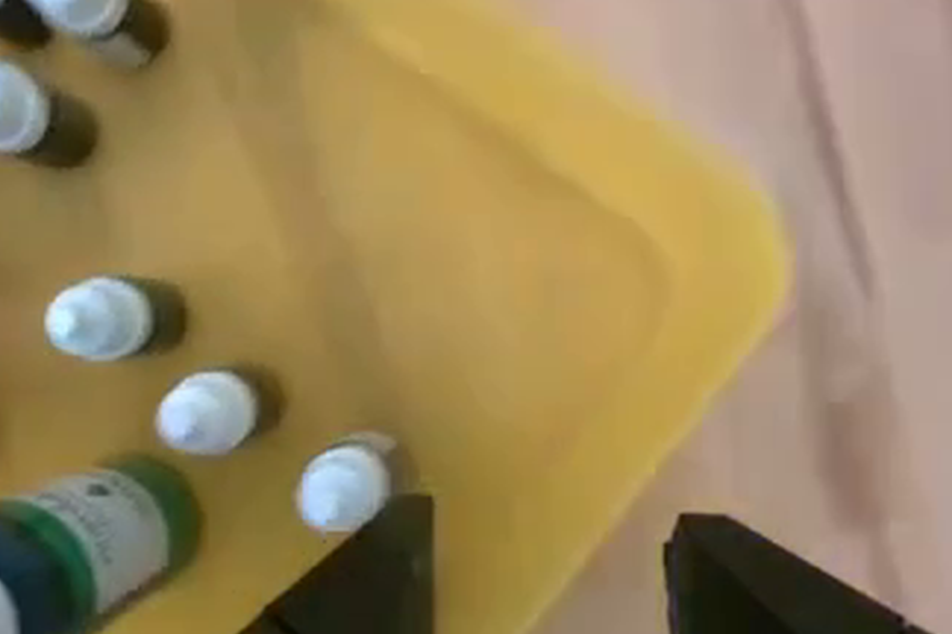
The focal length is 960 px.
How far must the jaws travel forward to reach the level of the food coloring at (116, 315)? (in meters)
Projected onto the approach axis, the distance from the fingertips to the food coloring at (116, 315) comes to 0.096 m.
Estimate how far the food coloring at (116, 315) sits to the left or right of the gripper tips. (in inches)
To line the gripper up with the food coloring at (116, 315), it needs to move 3.4 in to the left.
